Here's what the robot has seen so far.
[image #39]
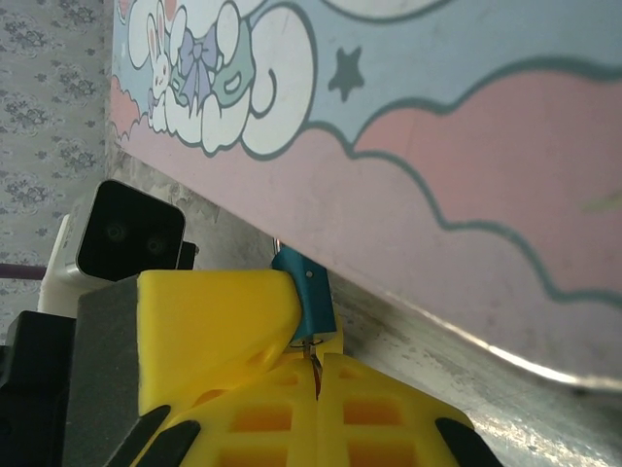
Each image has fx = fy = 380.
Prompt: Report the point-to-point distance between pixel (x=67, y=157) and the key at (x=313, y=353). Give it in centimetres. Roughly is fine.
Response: 64 cm

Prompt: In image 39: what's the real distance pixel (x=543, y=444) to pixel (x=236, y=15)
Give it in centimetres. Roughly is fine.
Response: 13 cm

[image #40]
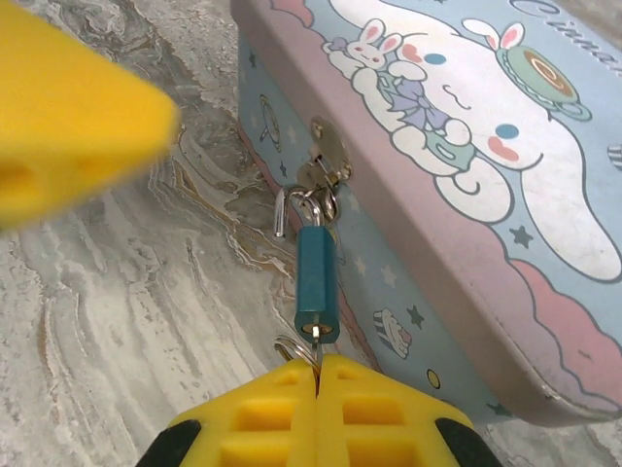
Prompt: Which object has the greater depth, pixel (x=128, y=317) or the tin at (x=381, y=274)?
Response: pixel (x=128, y=317)

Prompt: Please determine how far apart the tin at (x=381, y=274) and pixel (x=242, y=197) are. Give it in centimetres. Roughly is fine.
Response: 9 cm

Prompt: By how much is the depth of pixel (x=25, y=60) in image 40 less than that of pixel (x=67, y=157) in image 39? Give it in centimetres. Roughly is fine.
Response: 52 cm

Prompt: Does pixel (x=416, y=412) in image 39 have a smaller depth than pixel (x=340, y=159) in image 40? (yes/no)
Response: yes

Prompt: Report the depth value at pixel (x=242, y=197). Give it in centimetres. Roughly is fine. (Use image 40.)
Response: 17 cm

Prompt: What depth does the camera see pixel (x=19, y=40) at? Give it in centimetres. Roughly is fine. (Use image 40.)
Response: 7 cm

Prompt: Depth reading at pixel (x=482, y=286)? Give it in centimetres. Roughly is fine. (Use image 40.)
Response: 8 cm

